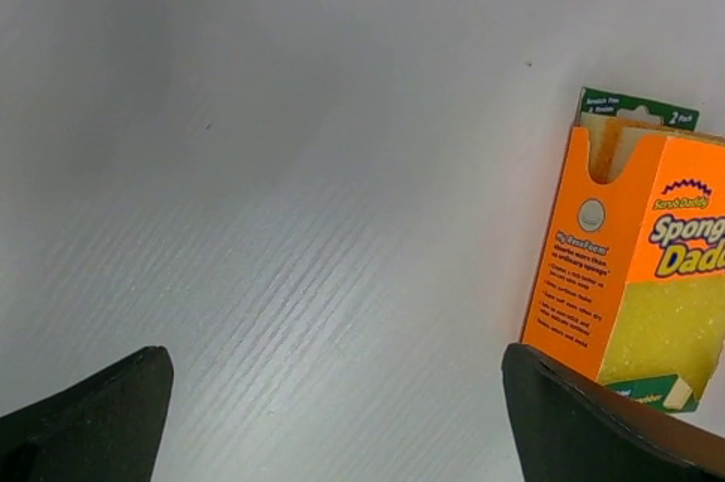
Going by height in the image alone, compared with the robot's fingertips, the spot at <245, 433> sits lower.
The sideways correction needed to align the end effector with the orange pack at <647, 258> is 11.9 cm right.
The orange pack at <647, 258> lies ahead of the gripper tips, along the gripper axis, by 7.0 cm.
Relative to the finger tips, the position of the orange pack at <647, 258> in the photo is higher.
